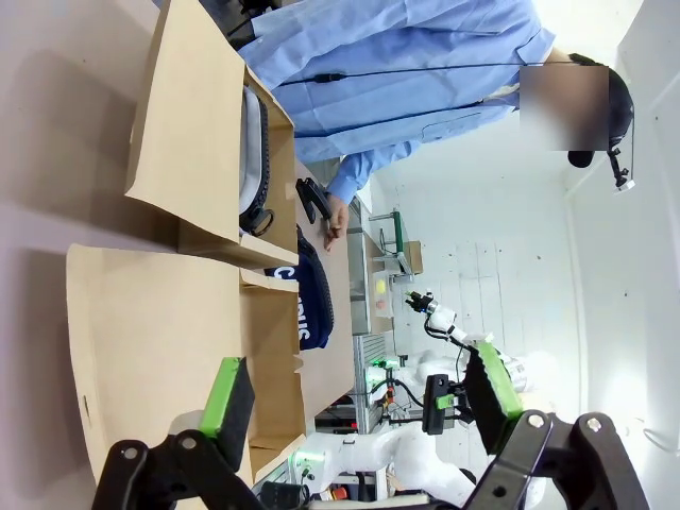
Input: Would you say the surface at (234,302) sits under 0.93 metres away from the camera? Return a boolean.
Output: true
Input: Figure out the depth difference between the surface at (435,481) and the closer surface at (52,283)
I need it in meters. Round it.
Output: 0.6 metres
Input: Say the depth of the surface at (479,305). I need it in meters. Round it.
Output: 3.4 metres
Input: Checking: how far is the surface at (464,159) from my camera right now? I need it in meters. Round it.
Output: 3.2 metres
Input: Of the surface at (628,337) and the surface at (482,268), is the latter farther from the camera? Return a boolean.
Output: true
Input: What is the Euclidean distance between the surface at (52,283) and the surface at (234,302)? I need it in meters. Round it.
Output: 0.2 metres
Input: Quick check: how far is the surface at (435,481) from the surface at (479,305)? I need it in meters. Round it.
Output: 2.7 metres
